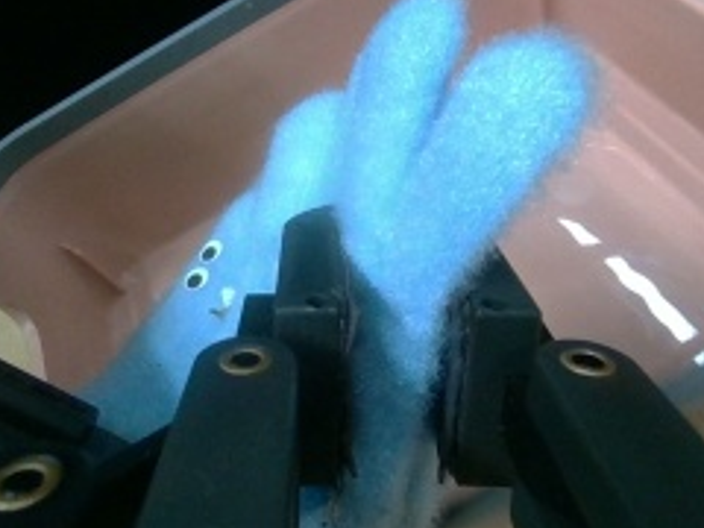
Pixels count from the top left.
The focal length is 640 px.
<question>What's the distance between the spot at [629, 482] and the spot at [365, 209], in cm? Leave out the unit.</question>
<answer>4.8</answer>
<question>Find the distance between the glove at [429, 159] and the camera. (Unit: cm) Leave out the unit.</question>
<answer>8.5</answer>
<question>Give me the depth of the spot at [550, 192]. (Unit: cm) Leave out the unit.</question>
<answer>25.1</answer>
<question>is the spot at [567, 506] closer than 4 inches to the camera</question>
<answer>Yes.</answer>
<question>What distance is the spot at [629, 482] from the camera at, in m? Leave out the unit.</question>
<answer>0.054</answer>
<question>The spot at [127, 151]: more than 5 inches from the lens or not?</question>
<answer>Yes.</answer>
